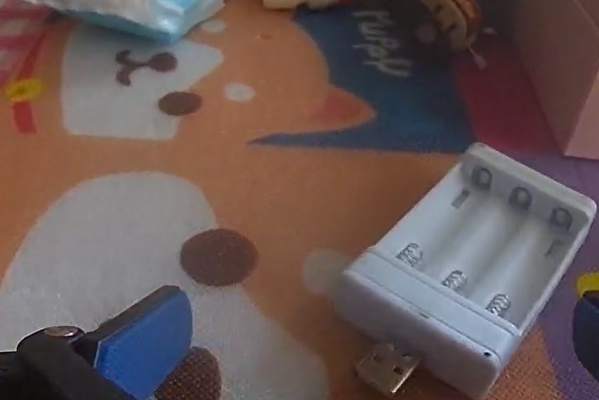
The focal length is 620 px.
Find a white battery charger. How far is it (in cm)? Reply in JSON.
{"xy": [448, 295], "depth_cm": 15.4}
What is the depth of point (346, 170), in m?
0.21
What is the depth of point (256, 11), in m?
0.30
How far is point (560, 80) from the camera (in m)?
0.24
